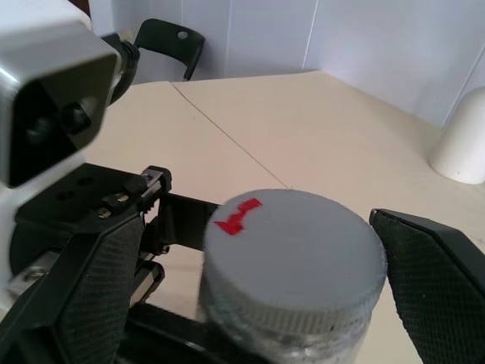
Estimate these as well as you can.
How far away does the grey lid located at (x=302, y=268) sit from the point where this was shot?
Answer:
7.9 centimetres
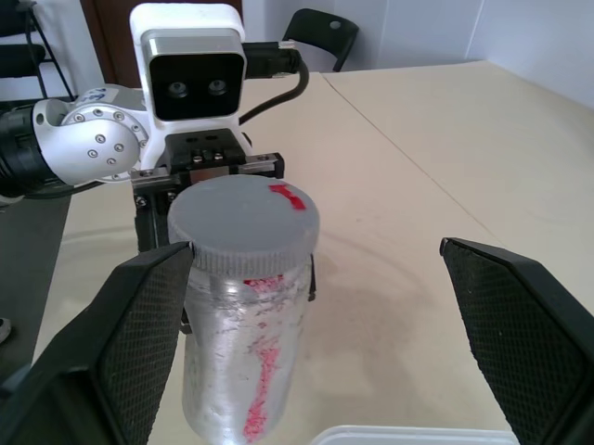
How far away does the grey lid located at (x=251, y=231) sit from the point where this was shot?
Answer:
11.2 centimetres
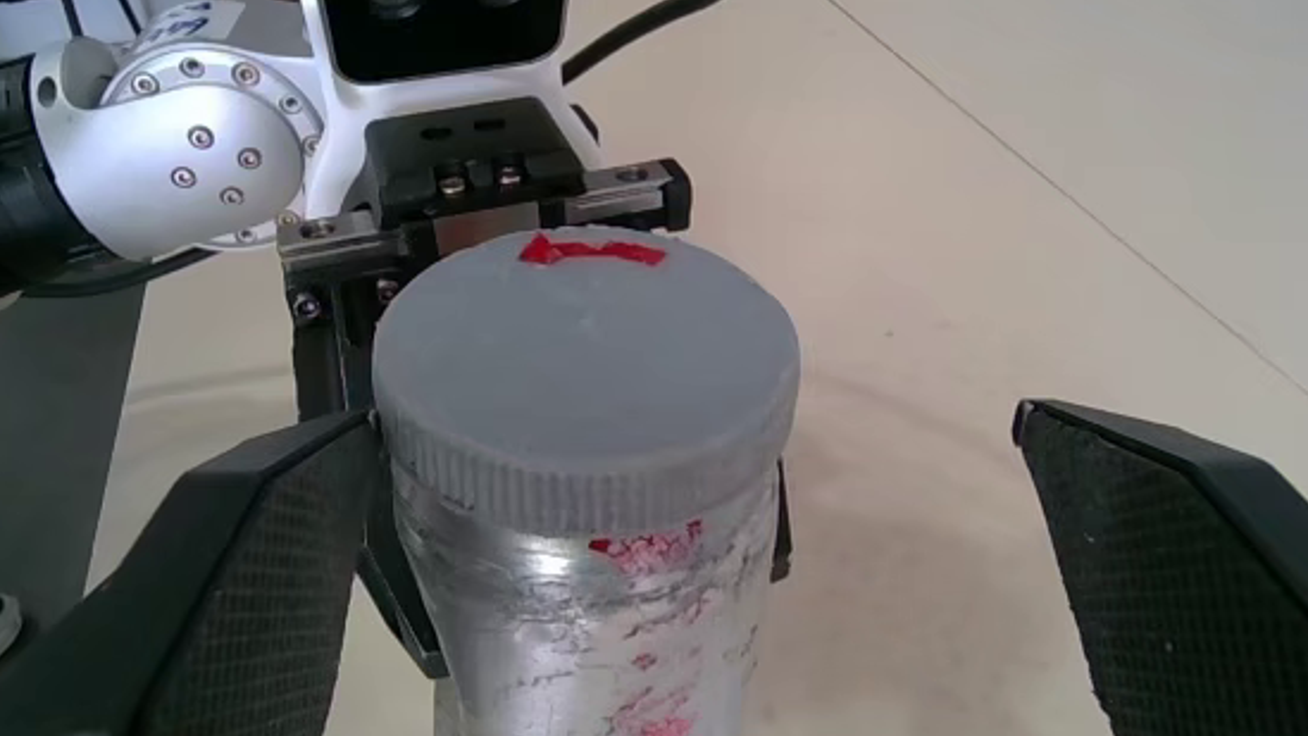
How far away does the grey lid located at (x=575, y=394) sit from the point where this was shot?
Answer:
9.6 centimetres
